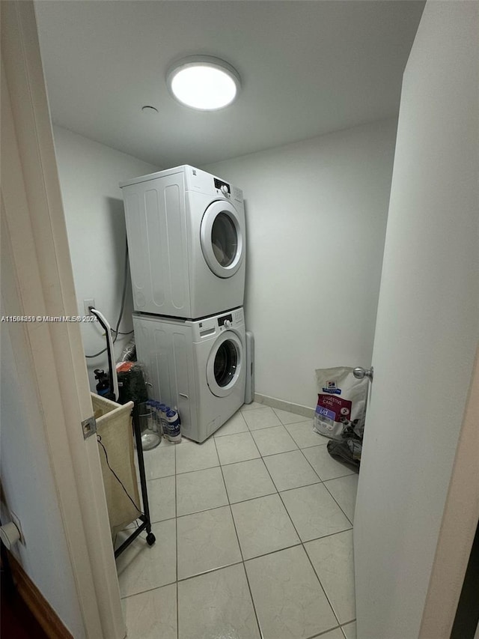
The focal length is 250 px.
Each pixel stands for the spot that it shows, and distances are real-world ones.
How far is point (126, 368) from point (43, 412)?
133 cm

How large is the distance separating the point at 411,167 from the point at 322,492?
158cm

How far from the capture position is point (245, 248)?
2.05 m

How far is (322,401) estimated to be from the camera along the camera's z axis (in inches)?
73.0

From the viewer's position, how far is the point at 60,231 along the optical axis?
0.55m

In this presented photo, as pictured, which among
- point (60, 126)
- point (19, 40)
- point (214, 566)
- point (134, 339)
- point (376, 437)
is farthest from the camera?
point (134, 339)

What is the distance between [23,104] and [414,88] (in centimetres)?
91

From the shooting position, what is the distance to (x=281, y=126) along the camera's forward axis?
1.55 meters

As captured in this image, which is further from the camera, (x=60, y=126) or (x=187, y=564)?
(x=60, y=126)

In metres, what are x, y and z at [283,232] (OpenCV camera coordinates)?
(0.34, -0.67, 1.94)

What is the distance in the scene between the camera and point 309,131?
1624 millimetres

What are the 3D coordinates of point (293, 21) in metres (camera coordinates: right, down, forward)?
(0.19, -1.03, 0.87)

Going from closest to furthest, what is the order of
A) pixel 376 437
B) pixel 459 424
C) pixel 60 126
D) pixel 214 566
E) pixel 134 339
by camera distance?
pixel 459 424, pixel 376 437, pixel 214 566, pixel 60 126, pixel 134 339

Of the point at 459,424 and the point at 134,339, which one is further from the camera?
the point at 134,339

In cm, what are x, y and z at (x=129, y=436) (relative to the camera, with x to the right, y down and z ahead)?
(-45, 48, 104)

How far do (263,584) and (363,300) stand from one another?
160 cm

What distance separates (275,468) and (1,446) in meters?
1.37

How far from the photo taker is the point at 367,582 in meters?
0.77

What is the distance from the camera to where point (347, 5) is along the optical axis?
82 cm

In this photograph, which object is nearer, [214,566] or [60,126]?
[214,566]

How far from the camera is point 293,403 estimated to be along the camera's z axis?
7.09 feet

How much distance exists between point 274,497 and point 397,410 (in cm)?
108

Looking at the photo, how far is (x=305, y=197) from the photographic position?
1809 millimetres
